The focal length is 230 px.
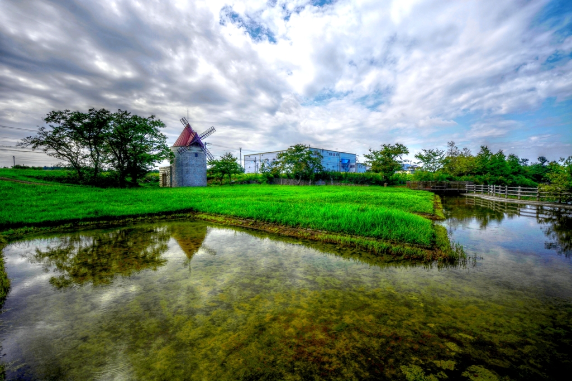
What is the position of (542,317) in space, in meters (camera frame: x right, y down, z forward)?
(3.10, 1.53, 2.76)

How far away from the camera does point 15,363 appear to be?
6.55ft

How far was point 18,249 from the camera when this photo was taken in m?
5.30

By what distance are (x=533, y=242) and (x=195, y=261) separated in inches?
339

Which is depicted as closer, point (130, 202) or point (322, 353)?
point (322, 353)

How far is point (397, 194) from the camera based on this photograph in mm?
16922

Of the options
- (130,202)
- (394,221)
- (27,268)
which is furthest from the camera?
(130,202)

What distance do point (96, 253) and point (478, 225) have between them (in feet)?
39.0

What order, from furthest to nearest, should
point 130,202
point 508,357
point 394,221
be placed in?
point 130,202, point 394,221, point 508,357

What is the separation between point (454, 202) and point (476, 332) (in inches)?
726

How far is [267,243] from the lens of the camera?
6.07 meters

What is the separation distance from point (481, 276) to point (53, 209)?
44.8ft

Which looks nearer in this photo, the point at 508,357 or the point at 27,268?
the point at 508,357

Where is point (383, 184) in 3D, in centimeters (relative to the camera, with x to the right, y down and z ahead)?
(1627, -103, 3809)

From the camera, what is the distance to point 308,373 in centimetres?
194

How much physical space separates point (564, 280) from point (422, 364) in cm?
383

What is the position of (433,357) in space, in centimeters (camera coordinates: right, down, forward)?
(137, 155, 212)

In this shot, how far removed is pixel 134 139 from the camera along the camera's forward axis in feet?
79.4

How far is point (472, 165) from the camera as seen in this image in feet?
104

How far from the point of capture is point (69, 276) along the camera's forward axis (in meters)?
3.84

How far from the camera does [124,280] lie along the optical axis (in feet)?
12.1

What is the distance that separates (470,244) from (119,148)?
1132 inches
